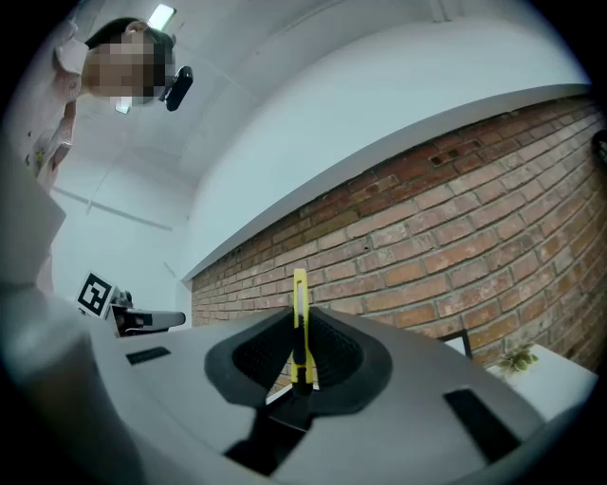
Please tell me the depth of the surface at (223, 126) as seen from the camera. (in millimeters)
Maybe 1426 mm.
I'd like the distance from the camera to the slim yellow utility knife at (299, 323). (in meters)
0.104 m, roughly.
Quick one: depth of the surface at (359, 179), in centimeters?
I'd say 49.4 cm.
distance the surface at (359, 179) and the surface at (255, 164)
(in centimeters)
It's about 59.9 cm.
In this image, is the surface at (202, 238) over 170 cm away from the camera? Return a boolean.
False
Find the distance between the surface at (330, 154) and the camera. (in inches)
The camera is 16.6 in from the surface at (330, 154).
